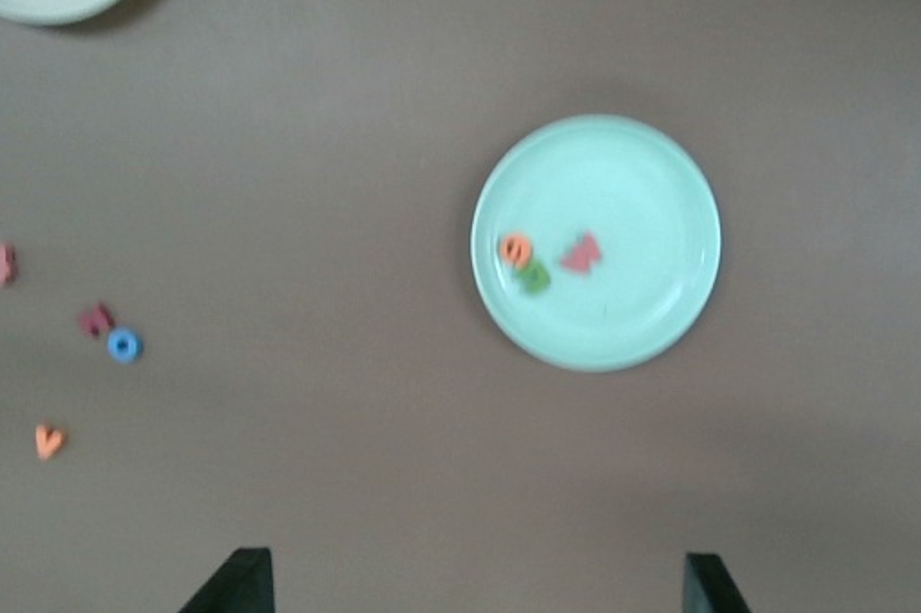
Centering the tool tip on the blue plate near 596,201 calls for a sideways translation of 6.8 centimeters right.
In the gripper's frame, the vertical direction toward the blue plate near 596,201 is up.
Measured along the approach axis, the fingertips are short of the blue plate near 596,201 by 42.3 centimeters.
